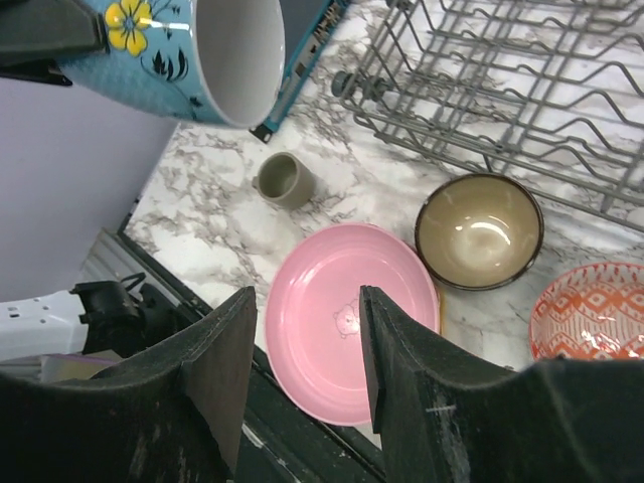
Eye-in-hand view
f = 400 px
What is the distance between the camera and the spot at pixel (622, 344)? Around 32.7 centimeters.
How far away from the viewer does the spot at pixel (144, 164) sit? 76.2 centimeters from the camera.
Estimate the distance between the camera and the spot at pixel (268, 276). Approximately 53.8 centimeters.
From where this photo was taken, how far away is the spot at pixel (424, 221)? Approximately 39.0 centimeters.
Give the depth of the spot at pixel (77, 61) relative to the camera. Estimated at 18.4 centimeters.
What depth would a depth sensor at the camera report for the spot at pixel (465, 315)? Close to 40.3 centimeters.
distance from the spot at pixel (465, 315) to the spot at pixel (162, 198)? My estimate is 53.9 centimeters.
